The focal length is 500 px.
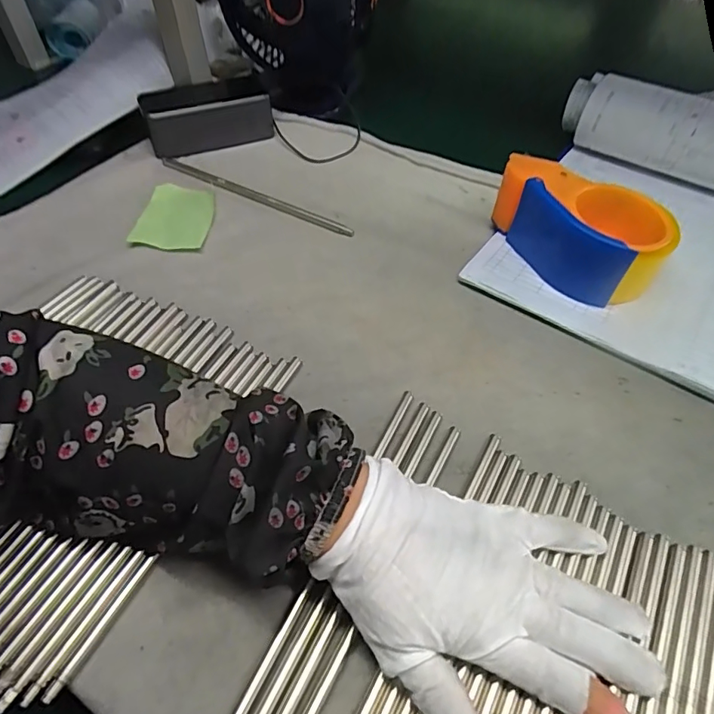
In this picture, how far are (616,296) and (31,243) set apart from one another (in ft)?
1.652

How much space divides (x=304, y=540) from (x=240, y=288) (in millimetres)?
246

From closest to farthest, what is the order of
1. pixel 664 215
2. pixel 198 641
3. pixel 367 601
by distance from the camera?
pixel 367 601
pixel 198 641
pixel 664 215

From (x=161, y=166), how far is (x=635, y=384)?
0.499 meters

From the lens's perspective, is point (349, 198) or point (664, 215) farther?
point (349, 198)

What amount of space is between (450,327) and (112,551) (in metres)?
0.274

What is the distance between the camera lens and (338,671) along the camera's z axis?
0.246 meters

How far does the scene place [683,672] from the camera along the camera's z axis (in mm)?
244

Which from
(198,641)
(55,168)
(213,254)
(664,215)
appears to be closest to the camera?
(198,641)

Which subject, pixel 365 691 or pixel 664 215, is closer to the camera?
pixel 365 691

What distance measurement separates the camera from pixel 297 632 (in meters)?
0.256

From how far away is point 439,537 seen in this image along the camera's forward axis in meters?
0.246

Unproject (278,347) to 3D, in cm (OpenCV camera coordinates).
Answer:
(-5.9, -0.7, 38.1)

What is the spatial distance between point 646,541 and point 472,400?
0.130 m

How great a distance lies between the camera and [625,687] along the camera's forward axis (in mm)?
236

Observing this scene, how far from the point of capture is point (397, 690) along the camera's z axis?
0.782 ft

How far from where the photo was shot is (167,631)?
258mm

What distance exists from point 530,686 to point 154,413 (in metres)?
0.210

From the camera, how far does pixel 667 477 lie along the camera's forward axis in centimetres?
31.6

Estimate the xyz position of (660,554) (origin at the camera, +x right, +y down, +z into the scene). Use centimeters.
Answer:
(17.0, 11.1, 28.3)

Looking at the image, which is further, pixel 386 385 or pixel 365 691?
pixel 386 385

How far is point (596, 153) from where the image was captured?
0.548m

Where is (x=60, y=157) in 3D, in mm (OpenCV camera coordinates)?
(-304, -204, 516)
